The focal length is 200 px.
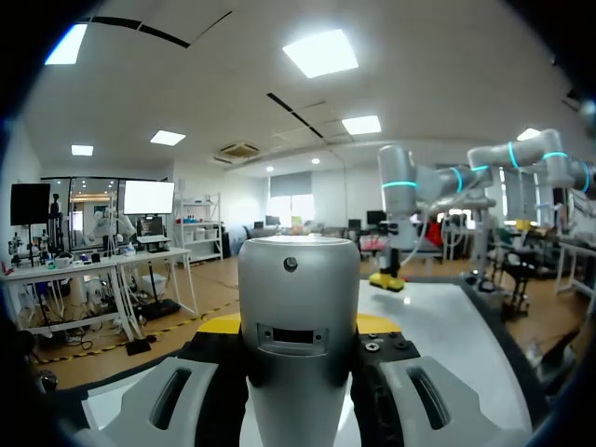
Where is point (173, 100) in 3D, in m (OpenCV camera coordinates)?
(-1.693, -1.712, 1.748)

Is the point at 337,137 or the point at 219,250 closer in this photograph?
the point at 337,137

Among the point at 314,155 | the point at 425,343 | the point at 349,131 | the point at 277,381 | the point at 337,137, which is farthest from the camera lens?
the point at 314,155

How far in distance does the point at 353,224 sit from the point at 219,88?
435.8cm

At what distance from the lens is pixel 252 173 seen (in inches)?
223.39

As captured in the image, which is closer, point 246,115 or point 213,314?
point 213,314

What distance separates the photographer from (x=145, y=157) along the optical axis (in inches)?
131.55

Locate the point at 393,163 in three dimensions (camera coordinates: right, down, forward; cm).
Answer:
(24.2, -17.8, 46.5)

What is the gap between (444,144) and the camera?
305.2 centimetres

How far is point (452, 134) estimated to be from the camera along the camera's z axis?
268.5 cm

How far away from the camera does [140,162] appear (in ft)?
11.395

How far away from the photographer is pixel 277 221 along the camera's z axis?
5.784 metres

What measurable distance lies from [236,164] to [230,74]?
357.4 centimetres

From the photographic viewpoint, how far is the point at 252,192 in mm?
6017

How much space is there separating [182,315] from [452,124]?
487.2 centimetres

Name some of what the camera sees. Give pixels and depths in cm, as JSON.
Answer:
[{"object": "probe", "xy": [298, 280], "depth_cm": 6.7}]

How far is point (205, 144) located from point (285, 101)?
6.891ft

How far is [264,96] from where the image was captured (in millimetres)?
2127
